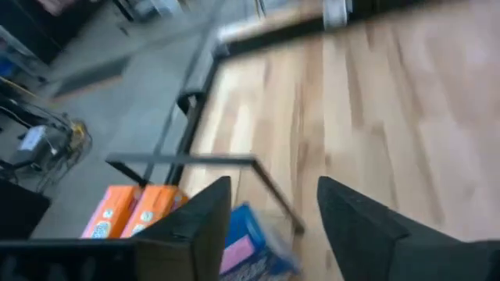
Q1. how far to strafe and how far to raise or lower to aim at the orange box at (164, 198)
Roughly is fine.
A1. Shift 10 cm to the left and 8 cm down.

